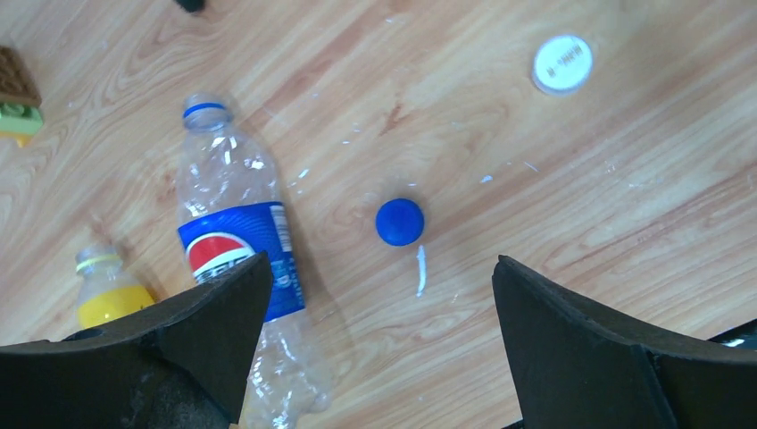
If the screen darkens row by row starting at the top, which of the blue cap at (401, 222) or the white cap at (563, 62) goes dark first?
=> The white cap.
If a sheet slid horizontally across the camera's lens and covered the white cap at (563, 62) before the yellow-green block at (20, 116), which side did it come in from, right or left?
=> Right.
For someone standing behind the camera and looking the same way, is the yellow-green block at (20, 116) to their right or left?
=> Left.
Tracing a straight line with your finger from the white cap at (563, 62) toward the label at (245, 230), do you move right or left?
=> Left.
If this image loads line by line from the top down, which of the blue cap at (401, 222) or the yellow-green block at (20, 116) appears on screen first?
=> The yellow-green block.
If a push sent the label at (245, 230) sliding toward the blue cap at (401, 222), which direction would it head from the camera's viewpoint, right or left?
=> Right.
